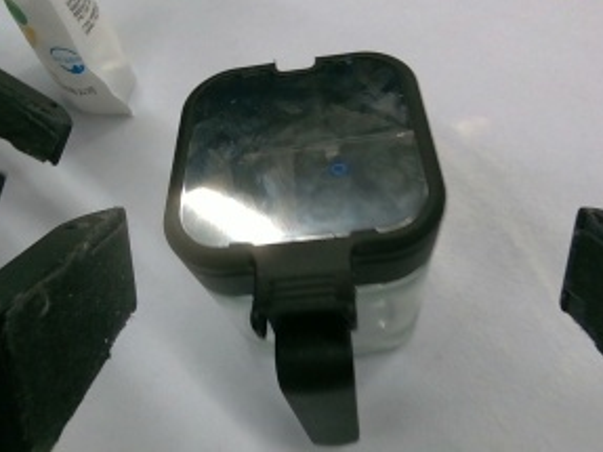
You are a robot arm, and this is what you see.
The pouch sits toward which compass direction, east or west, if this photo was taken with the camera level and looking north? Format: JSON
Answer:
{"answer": "west"}
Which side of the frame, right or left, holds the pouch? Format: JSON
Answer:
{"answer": "left"}
